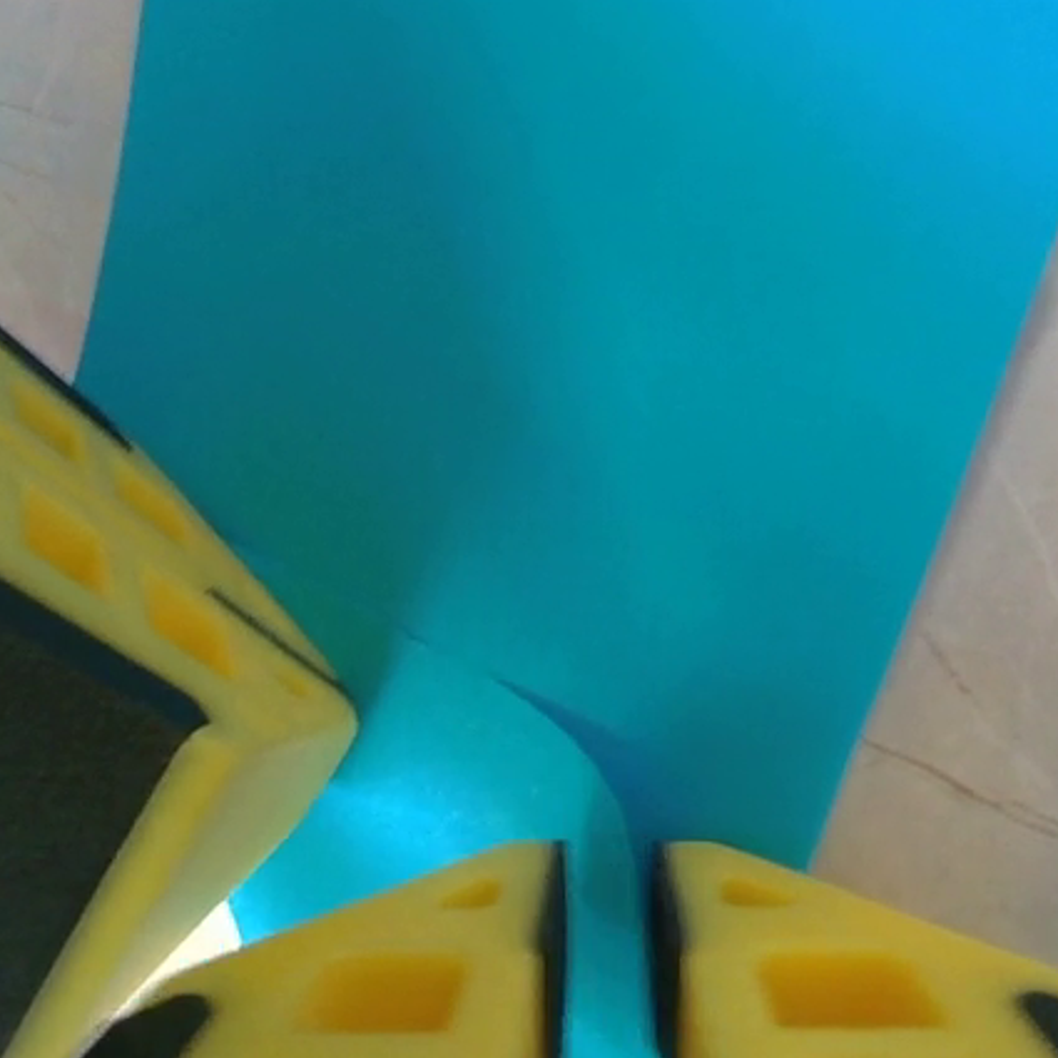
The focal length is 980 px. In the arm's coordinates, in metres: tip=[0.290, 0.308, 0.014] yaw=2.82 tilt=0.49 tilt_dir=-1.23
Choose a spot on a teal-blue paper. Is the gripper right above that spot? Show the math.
Teal-blue paper: at (566, 285)
Where the gripper would land: (617, 883)
Gap right in the picture: about -0.003 m
Gap up in the picture: about 0.058 m
Picture right, in the arm's axes = (cos(yaw), sin(yaw)) = (cos(2.82), sin(2.82)) = (-0.949, 0.316)
Picture up, in the arm's axes = (-sin(yaw), cos(yaw)) = (-0.316, -0.949)
Move = gap right * picture right + gap up * picture up = -0.003 * (-0.949, 0.316) + 0.058 * (-0.316, -0.949) = (-0.015, -0.056) m
New position = tip + move = (0.290, 0.308) + (-0.015, -0.056) = (0.275, 0.252) m
Distance to move = sqrt((-0.015)^2 + (-0.056)^2) = 0.058 m
Lined up (within 0.02 m)? 0.058 >= 0.02, so no
